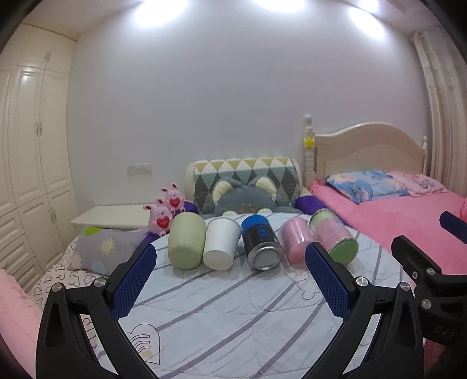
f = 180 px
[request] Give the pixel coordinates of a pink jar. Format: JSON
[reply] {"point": [334, 236]}
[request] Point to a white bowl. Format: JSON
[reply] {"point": null}
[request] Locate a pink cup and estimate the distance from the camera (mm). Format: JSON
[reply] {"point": [295, 243], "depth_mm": 281}
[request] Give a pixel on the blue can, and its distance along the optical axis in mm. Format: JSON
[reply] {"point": [260, 244], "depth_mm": 276}
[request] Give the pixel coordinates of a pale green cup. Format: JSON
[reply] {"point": [187, 243]}
